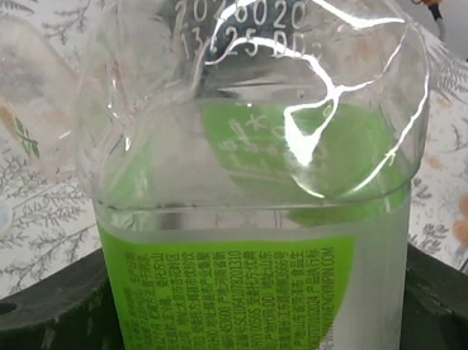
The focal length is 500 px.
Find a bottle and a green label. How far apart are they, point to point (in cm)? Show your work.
Bottle: pixel (8, 61), depth ~ 38.4 cm
Green label: pixel (222, 318), depth ~ 7.2 cm
Offset across the image ~ 21.4 cm
Depth offset = 38.4 - 7.2 = 31.2 cm
Distance = sqrt(offset across the image**2 + depth offset**2) = sqrt(21.4**2 + 31.2**2) = 37.8 cm
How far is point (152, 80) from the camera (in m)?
0.071
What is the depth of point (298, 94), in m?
0.068
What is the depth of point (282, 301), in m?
0.071
